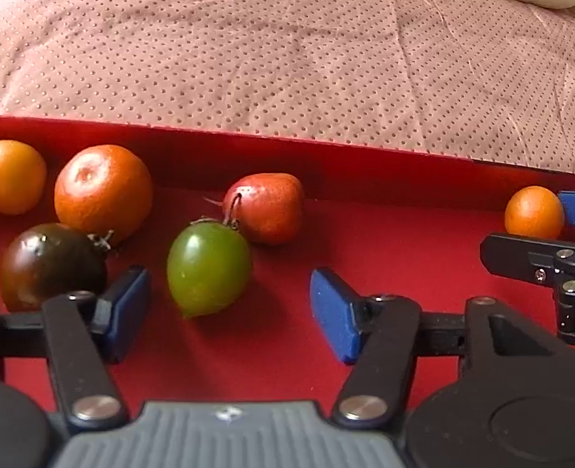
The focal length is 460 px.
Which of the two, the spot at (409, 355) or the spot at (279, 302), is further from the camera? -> the spot at (279, 302)
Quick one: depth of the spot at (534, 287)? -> 21.5 cm
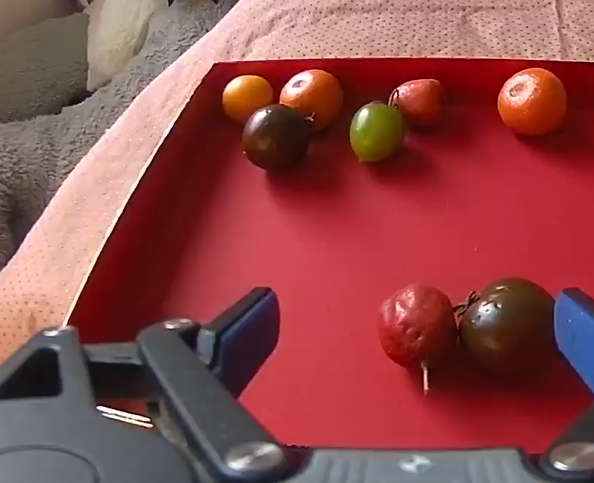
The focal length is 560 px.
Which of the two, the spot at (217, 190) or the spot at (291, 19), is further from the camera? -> the spot at (291, 19)
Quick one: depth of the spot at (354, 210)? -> 29.0 cm
